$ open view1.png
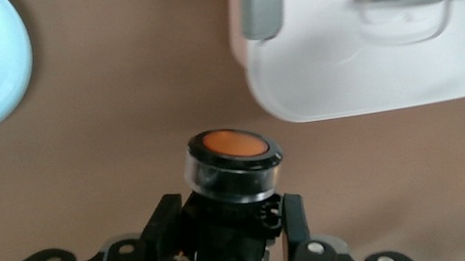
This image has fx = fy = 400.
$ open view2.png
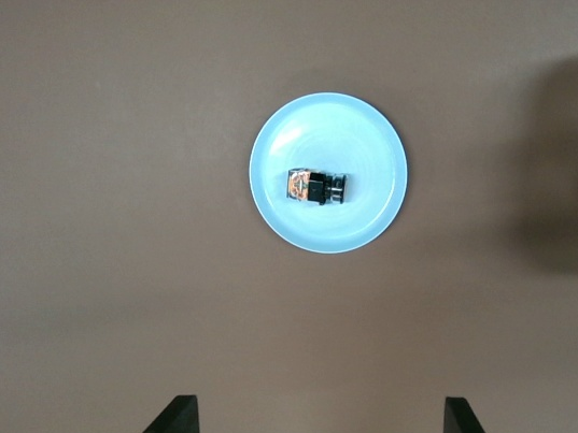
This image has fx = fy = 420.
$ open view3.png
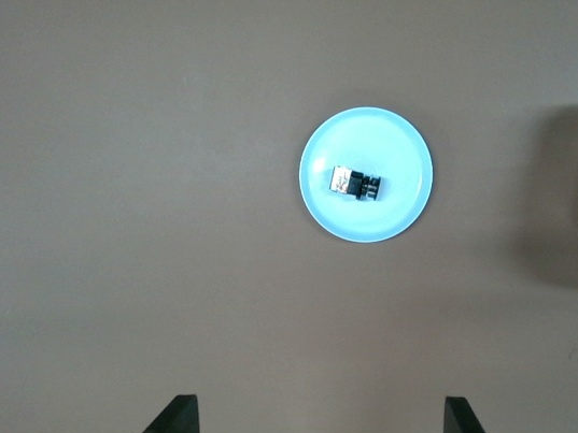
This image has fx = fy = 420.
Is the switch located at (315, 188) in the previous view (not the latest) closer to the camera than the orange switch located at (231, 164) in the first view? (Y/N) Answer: N
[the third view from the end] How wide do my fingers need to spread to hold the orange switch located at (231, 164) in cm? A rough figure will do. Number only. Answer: 3
